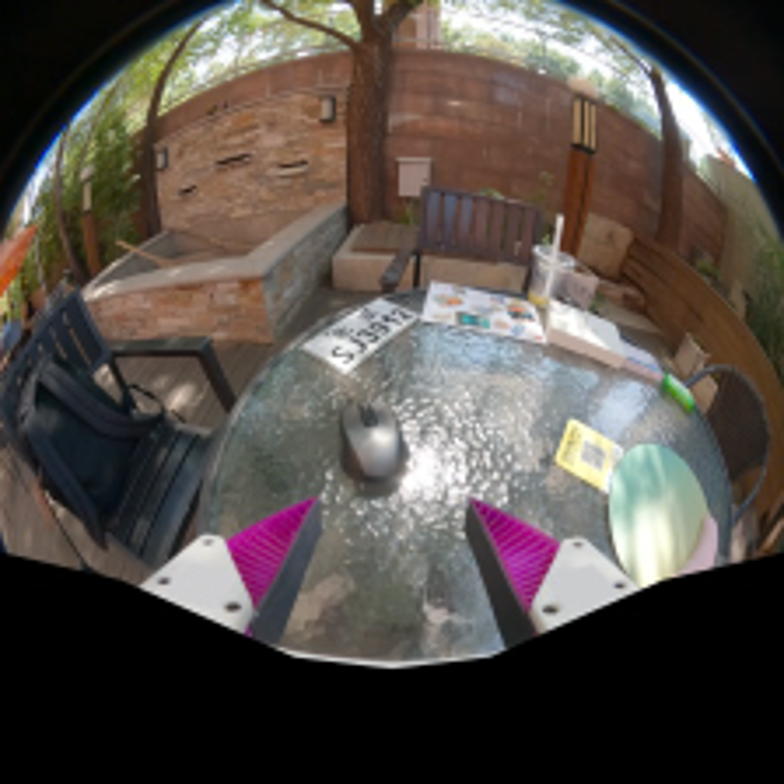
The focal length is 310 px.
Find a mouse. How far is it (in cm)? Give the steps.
Location: (372, 446)
Opposite edges: (344, 442), (404, 442)
Span in the image = 404 - 344 = 60 px
True span ≈ 5.3 cm
Depth = focal length × true span / span in the image = 310 × 5.3 / 60 = 27.4 cm
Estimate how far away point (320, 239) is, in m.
2.105
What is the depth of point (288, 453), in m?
0.290
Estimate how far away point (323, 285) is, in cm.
219.0
